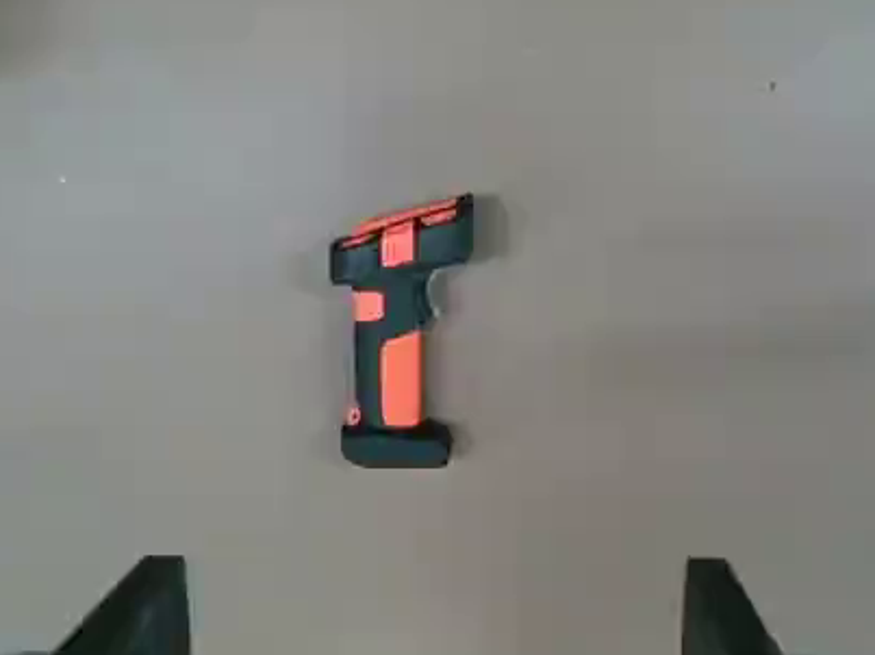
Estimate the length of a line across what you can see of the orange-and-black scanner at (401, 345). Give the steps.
True size ≈ 18.3 cm
Edges: (401, 211), (401, 467)
Size in the image = 467 - 211 = 256 px
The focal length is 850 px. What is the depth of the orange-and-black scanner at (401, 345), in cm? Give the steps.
Depth = focal length · true size / size in the image = 850 · 18.3 / 256 = 60.8 cm
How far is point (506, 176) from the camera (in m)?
0.604
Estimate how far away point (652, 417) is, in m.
0.627
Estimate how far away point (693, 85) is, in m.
0.596
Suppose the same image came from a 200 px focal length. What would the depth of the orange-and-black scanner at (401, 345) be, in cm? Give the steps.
Depth = focal length · true size / size in the image = 200 · 18.3 / 256 = 14.3 cm
